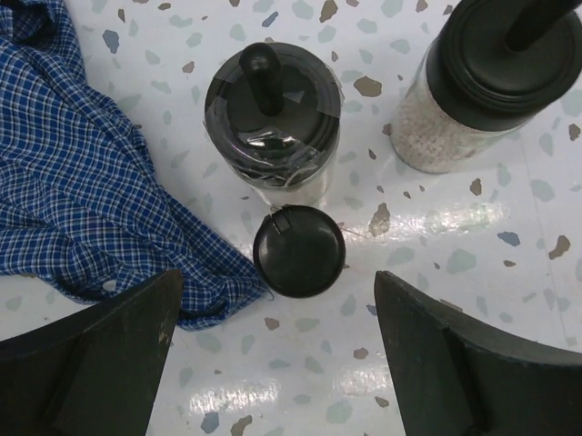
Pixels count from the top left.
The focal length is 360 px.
[request] Tell me how much more distant the point at 548,135 is than the point at 210,283. In millimeters, please. Digits only.
[reply] 34
[request] How long would a straight line from the point at 135,304 to the point at 454,102 be (millimeters)? Digits only.
[reply] 158
[request] Need the farther of the point at 72,397 and the point at 454,102 from the camera.
[reply] point at 454,102
